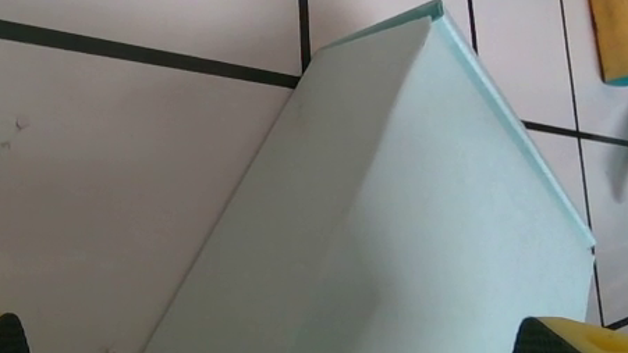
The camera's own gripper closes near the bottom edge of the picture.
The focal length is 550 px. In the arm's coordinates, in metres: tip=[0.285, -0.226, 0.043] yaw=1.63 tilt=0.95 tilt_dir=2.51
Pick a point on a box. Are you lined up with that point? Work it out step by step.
Box: pixel (376, 266)
Going straight down, the gripper lands at: (269, 342)
Offset right in the image ≈ 0.023 m
Offset up in the image ≈ 0.013 m
Image right, in the arm's axes = (cos(yaw), sin(yaw)) = (cos(1.63), sin(1.63)) = (-0.059, 0.998)
Image up, in the arm's axes = (-sin(yaw), cos(yaw)) = (-0.998, -0.059)
Move = offset right * image right + offset up * image up = 0.023 * (-0.059, 0.998) + 0.013 * (-0.998, -0.059) = (-0.014, 0.022) m
Goal = tip + move = (0.285, -0.226) + (-0.014, 0.022) = (0.271, -0.204) m
Length of the move = sqrt((-0.014)^2 + 0.022^2) = 0.026 m
Lined up (within 0.02 m)? 0.026 >= 0.02, so no
